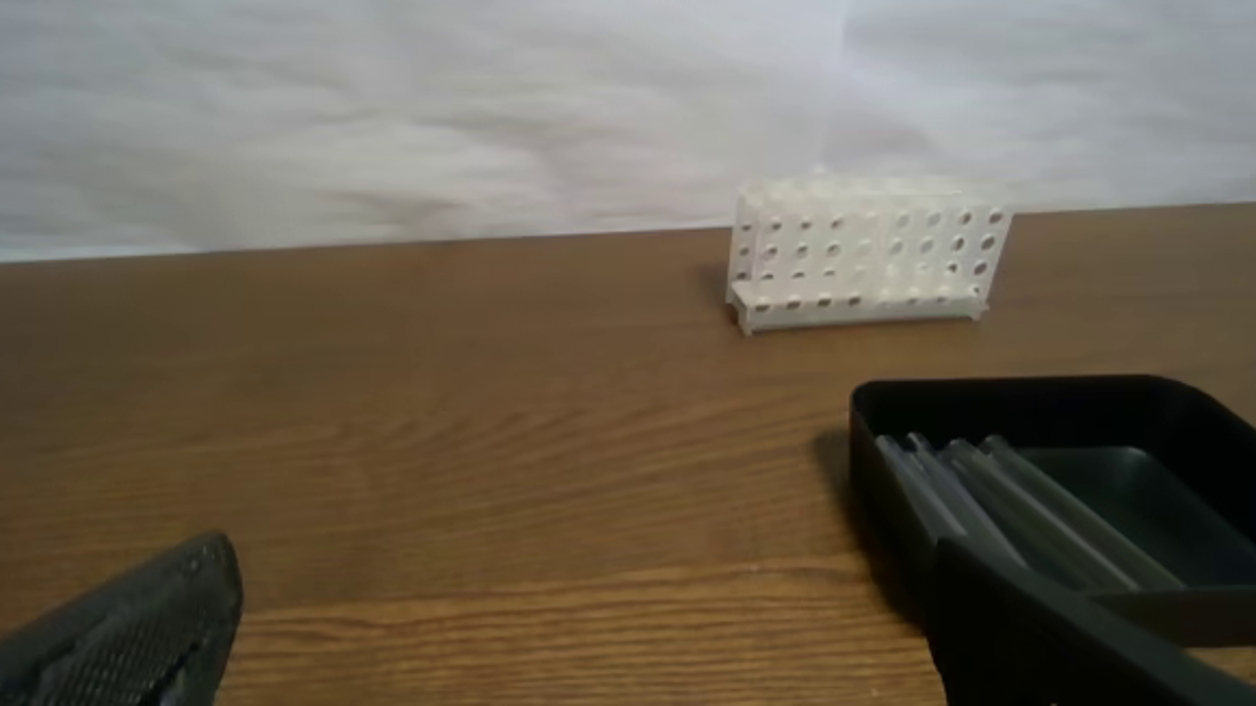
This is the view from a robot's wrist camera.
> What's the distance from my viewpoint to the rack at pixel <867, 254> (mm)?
467 millimetres
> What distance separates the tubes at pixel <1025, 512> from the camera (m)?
0.335 metres
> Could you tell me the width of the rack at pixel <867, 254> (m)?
0.097 metres
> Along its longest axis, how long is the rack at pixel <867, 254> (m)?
0.186 metres
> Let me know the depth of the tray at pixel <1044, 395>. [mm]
361 millimetres
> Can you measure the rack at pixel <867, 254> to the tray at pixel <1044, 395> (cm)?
14.2 centimetres
